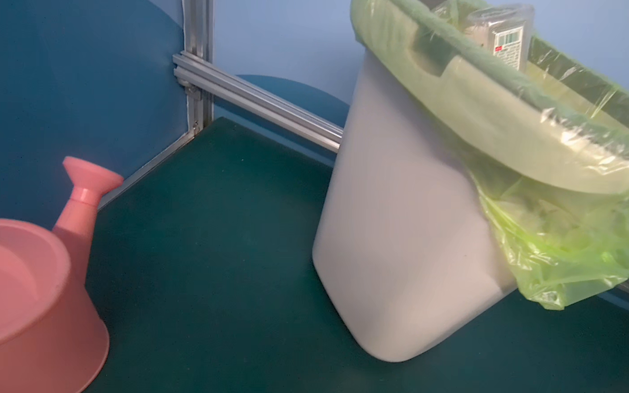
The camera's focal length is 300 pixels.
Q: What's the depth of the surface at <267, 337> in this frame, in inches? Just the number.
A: 12.8
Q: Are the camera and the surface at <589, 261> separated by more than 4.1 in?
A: yes
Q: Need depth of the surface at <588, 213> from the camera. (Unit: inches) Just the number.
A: 5.3
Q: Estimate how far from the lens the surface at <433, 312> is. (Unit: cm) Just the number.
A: 23.6
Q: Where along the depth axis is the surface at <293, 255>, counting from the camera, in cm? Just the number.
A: 41.4
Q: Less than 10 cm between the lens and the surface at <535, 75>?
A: no
